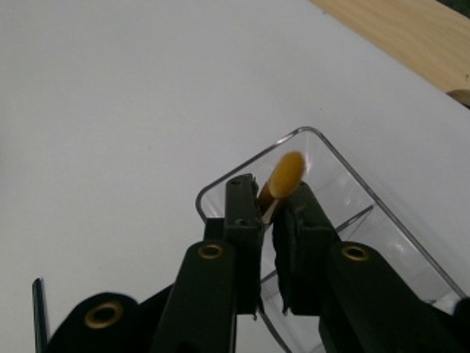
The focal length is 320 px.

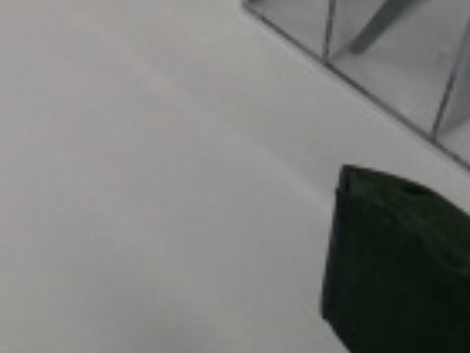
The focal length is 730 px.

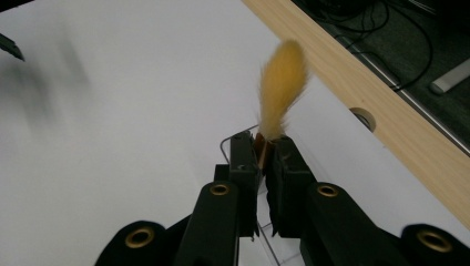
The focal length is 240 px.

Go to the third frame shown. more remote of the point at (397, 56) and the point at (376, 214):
point at (397, 56)
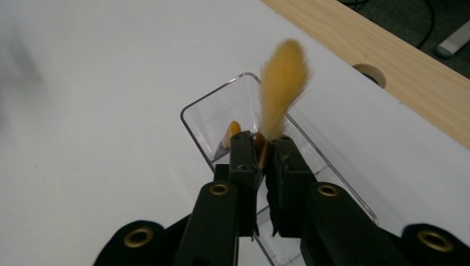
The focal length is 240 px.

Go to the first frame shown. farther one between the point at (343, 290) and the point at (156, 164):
point at (156, 164)
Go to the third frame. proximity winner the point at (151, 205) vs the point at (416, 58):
point at (151, 205)
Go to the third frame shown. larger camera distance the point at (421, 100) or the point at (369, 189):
point at (421, 100)
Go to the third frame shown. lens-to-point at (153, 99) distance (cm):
38.2
